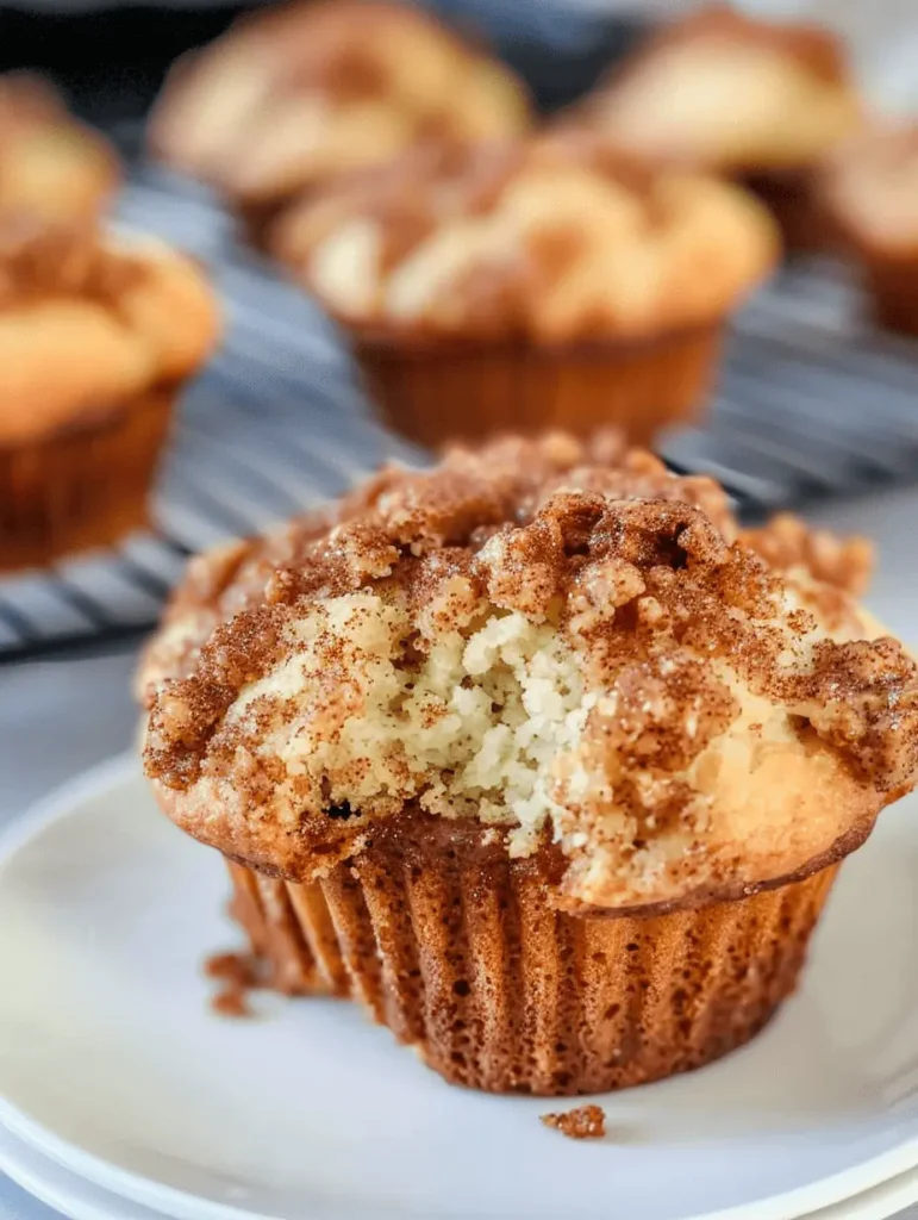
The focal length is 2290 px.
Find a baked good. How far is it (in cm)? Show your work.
Pixel: (529, 286)
Opposite edges: (292, 271), (749, 290)
Span in the image = sqrt((749 - 292)^2 + (290 - 271)^2) = 457 px
Real span: about 7.5 cm
Distance from the camera = focal length * real span / span in the image = 2290 * 7.5 / 457 = 37.6 cm
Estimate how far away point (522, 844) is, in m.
0.201
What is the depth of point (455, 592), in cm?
20.4
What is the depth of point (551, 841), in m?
0.200
